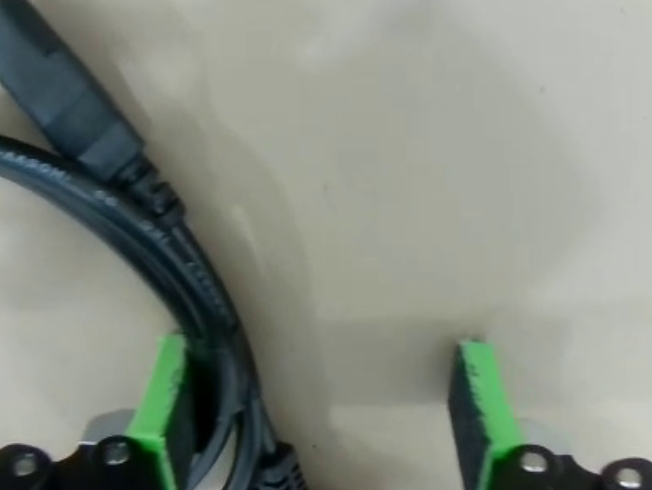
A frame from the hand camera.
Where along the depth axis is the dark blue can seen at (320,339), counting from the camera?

No dark blue can visible.

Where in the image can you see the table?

(624,124)

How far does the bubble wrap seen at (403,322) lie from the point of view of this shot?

Not in this picture.

